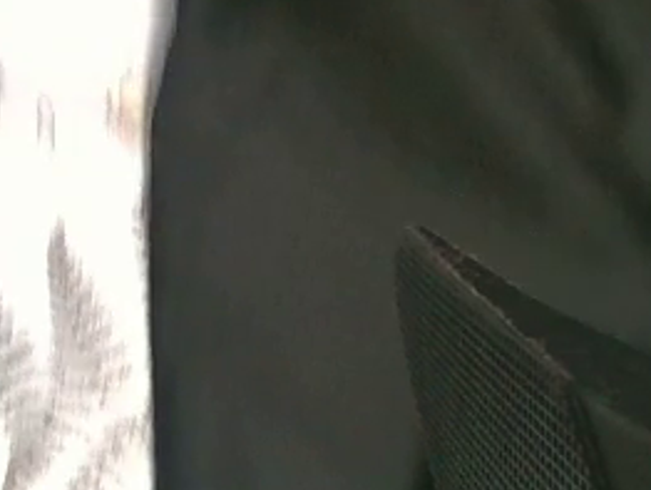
Along the camera's viewing axis, pixel <520, 453> is 3.8 inches out.
Pixel <80, 167> is at a depth of 7.8 inches.
The estimated distance from pixel <326, 115> to pixel <113, 439> is 3.5 inches.
In this image, the depth of pixel <326, 115> is roughly 8.4 inches.
In this image, the depth of pixel <204, 396> is roughly 9.0 inches.
The depth at pixel <113, 439> is 8.8 inches.
As far as I can tell, pixel <349, 125> is 8.5 inches from the camera.
